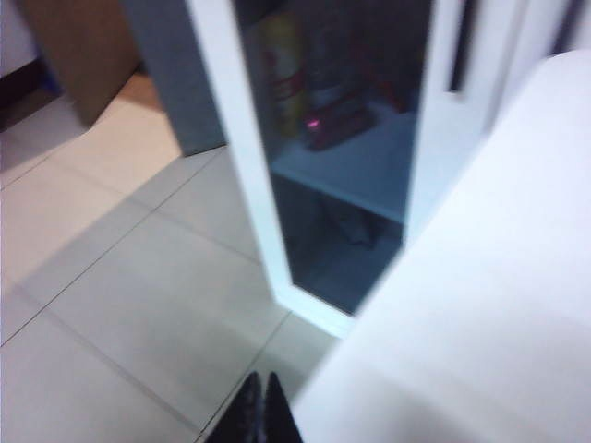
Input: Taking 1.1 m as the threshold, is pixel 409,112 beyond it from the camera?
1: No
2: Yes
Output: 1
Input: Taking 1 m as the threshold, is pixel 466,98 beyond it from the camera?
1: No
2: Yes
Output: 1
Input: Taking 2 m as the threshold, is pixel 160,233 beyond it from the camera?
1: Yes
2: No
Output: 2
Input: Taking 2 m as the threshold, is pixel 251,287 beyond it from the camera?
1: No
2: Yes
Output: 1
Input: Taking 1 m as the threshold, is pixel 111,258 beyond it from the camera?
1: Yes
2: No
Output: 1
